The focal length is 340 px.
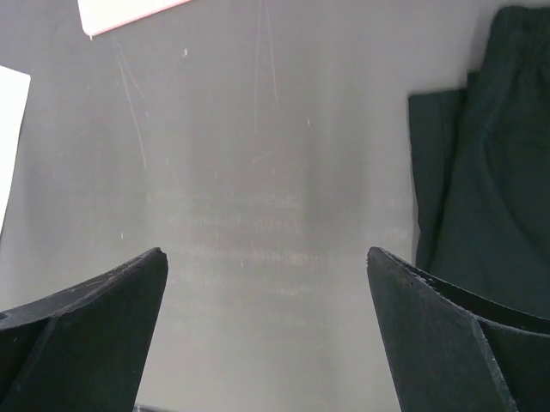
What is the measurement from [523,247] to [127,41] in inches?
15.52

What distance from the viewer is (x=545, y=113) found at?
0.725ft

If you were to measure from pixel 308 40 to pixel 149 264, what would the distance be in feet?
0.808

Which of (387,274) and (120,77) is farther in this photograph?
(120,77)

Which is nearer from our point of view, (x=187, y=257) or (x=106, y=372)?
(x=106, y=372)

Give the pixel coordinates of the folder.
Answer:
[129,9]

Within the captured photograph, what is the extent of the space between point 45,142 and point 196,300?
0.247 m

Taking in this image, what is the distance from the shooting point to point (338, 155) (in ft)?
0.956

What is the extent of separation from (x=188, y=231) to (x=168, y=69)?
16.0cm

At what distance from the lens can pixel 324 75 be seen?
28.9 centimetres

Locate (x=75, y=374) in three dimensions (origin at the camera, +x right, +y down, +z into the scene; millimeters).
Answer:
(-47, 39, 79)

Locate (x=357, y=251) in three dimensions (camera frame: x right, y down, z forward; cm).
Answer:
(7.2, 3.7, 29.4)

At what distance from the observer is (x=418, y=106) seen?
0.882 feet

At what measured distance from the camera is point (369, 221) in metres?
0.289

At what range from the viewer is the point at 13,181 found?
15.34 inches

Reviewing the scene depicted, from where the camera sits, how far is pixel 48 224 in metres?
0.381

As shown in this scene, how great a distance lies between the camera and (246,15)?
30.3 centimetres

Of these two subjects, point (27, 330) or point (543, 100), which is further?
point (543, 100)
